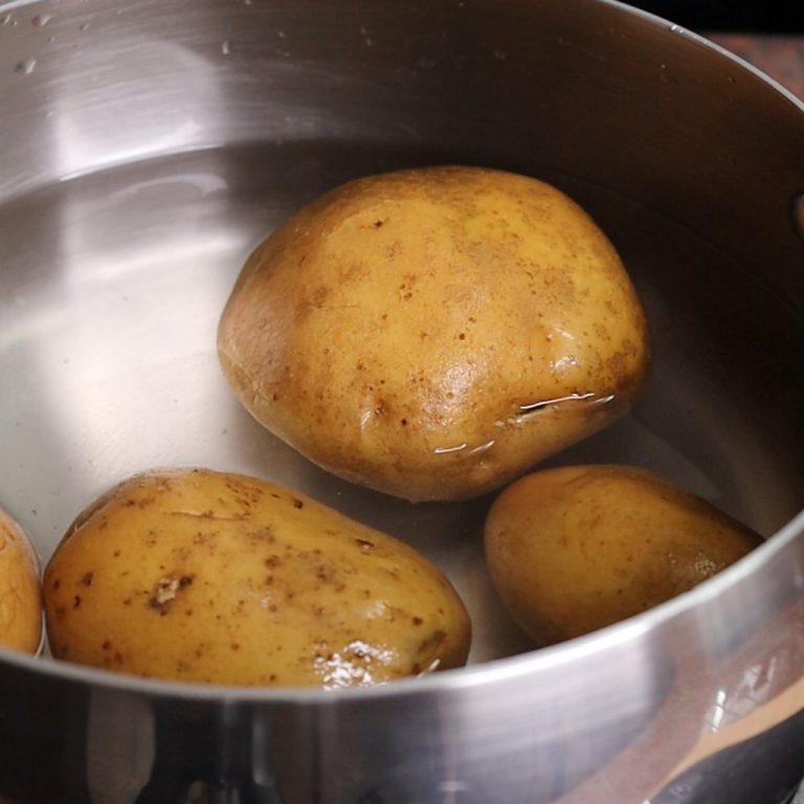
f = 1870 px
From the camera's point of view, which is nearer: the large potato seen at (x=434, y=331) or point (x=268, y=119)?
large potato seen at (x=434, y=331)
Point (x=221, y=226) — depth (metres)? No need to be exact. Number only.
0.55
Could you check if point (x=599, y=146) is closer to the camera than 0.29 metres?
nope
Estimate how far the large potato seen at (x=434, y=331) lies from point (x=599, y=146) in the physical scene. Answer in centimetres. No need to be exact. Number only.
11
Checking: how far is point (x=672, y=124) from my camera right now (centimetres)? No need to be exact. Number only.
49
